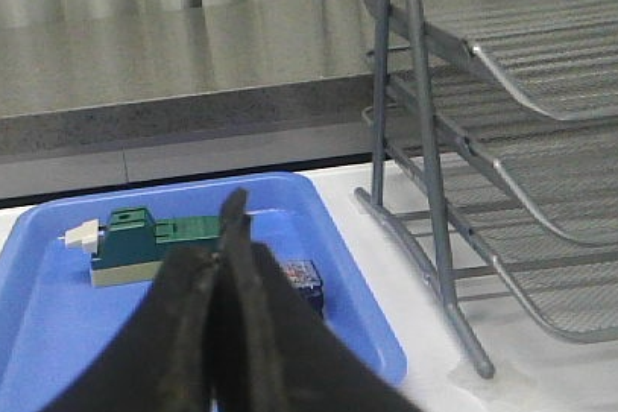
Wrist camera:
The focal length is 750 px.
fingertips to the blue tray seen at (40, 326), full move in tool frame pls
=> 0.115m to the left; 0.238m down; 0.338m forward
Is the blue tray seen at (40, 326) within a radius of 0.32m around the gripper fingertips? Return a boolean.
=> false
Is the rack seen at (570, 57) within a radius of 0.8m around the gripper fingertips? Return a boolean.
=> true
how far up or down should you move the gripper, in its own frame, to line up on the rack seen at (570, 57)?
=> 0.059m down
